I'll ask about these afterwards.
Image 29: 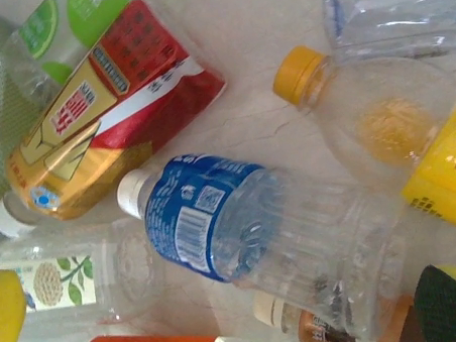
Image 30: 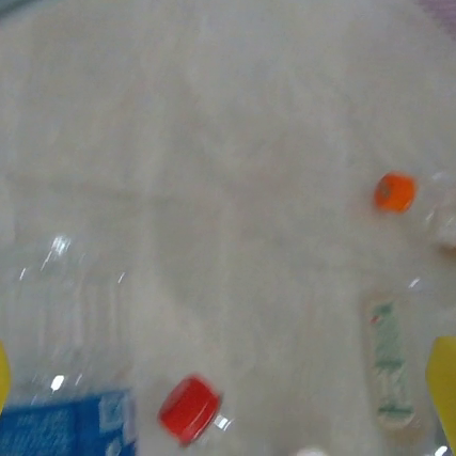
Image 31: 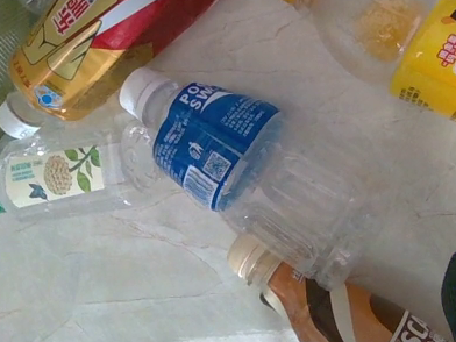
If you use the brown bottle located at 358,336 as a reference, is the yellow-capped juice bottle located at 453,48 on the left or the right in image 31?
right

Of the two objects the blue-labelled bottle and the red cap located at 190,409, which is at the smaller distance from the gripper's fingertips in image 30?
red cap

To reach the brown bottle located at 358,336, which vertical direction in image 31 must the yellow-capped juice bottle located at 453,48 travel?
down

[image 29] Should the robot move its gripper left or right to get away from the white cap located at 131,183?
right

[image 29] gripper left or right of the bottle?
left

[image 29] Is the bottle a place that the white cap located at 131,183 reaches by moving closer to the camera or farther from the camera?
closer

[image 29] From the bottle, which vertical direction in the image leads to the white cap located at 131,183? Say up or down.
up

